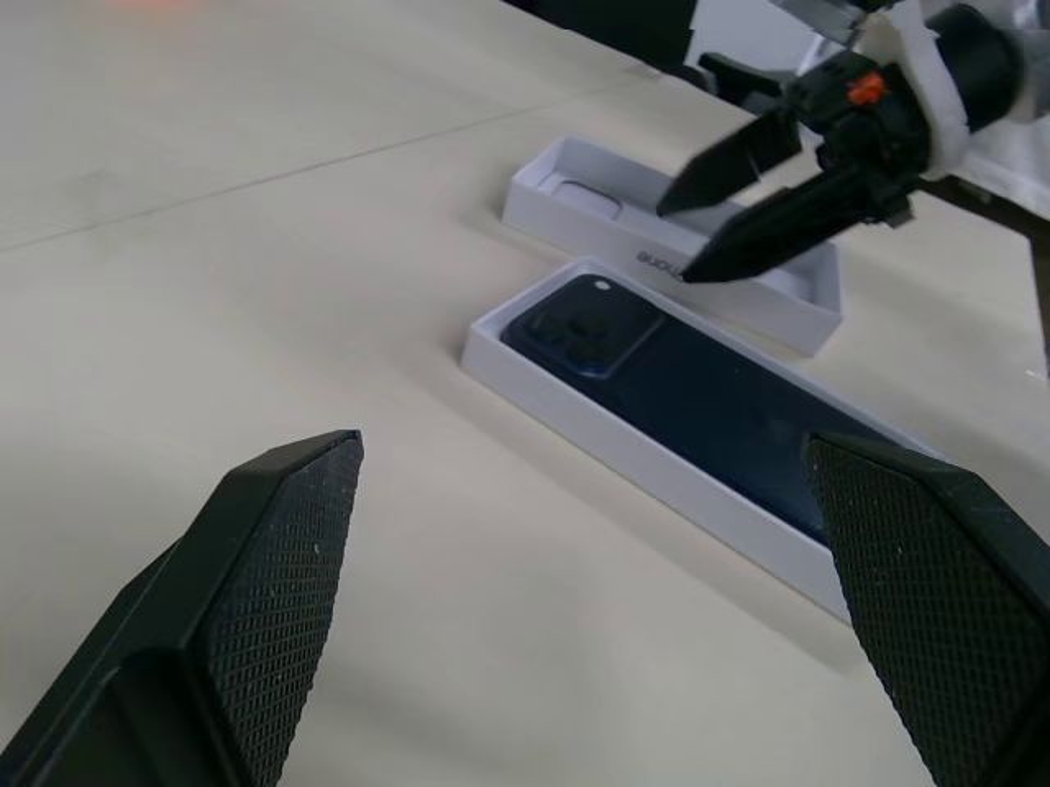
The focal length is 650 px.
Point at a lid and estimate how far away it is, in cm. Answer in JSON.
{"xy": [578, 169], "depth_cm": 38.7}
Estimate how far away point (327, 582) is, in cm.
8.7
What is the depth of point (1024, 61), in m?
0.232
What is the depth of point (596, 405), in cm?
21.6
